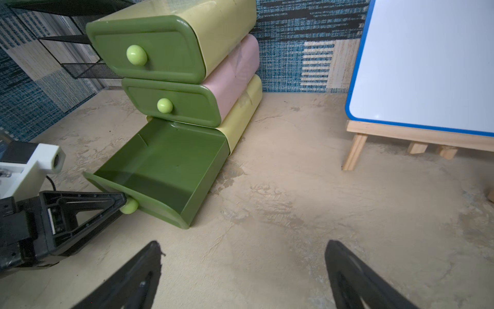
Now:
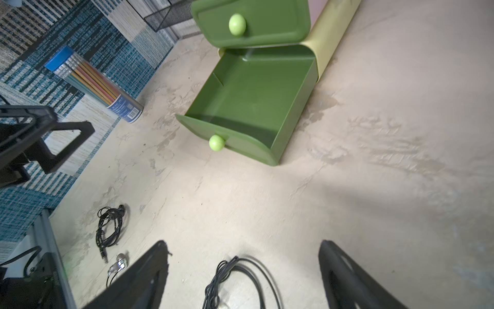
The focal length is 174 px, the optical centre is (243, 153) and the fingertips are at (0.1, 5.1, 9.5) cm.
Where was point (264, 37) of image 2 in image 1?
[187, 118]
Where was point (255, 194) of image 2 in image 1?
[170, 260]
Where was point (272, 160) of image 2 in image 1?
[184, 223]
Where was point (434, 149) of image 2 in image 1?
[298, 211]
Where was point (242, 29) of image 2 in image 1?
[169, 110]
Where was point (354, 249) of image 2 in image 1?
[251, 299]
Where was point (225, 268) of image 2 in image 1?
out of view
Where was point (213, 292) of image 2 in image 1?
out of view
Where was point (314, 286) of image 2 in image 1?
out of view
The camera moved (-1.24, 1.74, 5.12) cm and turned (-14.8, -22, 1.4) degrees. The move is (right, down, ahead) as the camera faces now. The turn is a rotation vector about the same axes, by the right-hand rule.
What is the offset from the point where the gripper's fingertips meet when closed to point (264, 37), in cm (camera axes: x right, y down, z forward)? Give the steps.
In image 1: (187, 118)
Lens distortion: small, but non-square pixels can throw off triangulation
Estimated depth ~ 24.7 cm
Right of the camera ~ 2.9 cm
Down from the camera ~ -15.3 cm
From the fingertips = (right, down, depth) - fingertips = (2.9, -15.3, 24.7) - (0.1, 5.1, 9.5) = (2.8, -20.4, 15.2) cm
Between the fingers? no
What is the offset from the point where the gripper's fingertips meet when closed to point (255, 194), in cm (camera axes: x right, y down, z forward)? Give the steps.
In image 1: (170, 260)
Lens distortion: small
Without the rotation = (170, 260) rotated by (14.8, 22, -1.4) degrees = (246, 201)
Shift in x = 246 - 255 = -9 px, too small to triangulate
Estimated depth ~ 24.4 cm
Right of the camera ~ 1.6 cm
Down from the camera ~ 5.4 cm
From the fingertips = (right, down, depth) - fingertips = (1.6, 5.4, 24.4) - (0.1, 5.1, 9.5) = (1.5, 0.3, 14.9) cm
Between the fingers? no
